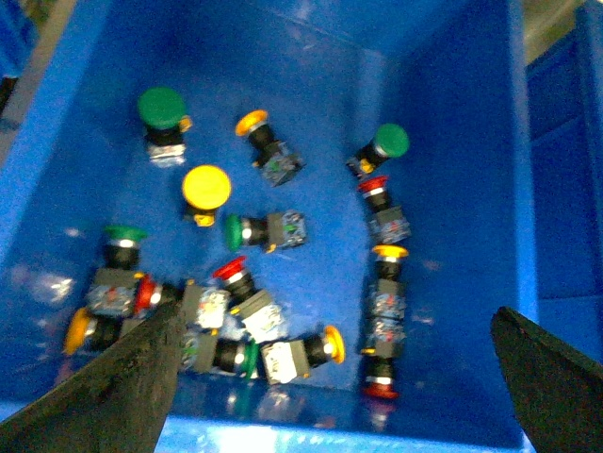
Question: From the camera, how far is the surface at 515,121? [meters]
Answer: 0.333 m.

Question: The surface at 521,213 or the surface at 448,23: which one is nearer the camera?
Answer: The surface at 521,213.

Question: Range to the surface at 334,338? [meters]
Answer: 0.364 m.

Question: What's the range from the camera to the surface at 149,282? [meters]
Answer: 0.318 m.

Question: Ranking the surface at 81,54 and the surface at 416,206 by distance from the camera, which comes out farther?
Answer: The surface at 416,206.

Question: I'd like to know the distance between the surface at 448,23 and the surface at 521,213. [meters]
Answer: 0.288 m.

